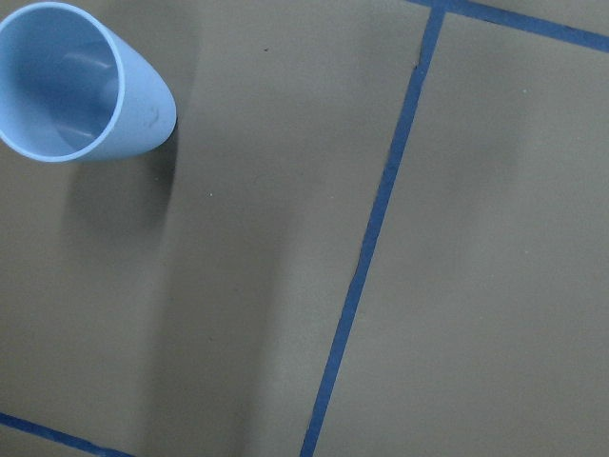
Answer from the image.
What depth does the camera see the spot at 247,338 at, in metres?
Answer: around 0.337 m
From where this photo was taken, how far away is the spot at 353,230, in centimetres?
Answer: around 32.2 cm
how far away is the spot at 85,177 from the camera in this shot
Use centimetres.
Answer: around 33.3 cm
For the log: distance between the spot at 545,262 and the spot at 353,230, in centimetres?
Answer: around 13.8 cm
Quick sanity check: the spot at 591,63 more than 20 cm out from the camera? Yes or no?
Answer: yes
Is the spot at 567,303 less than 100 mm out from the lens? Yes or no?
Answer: no
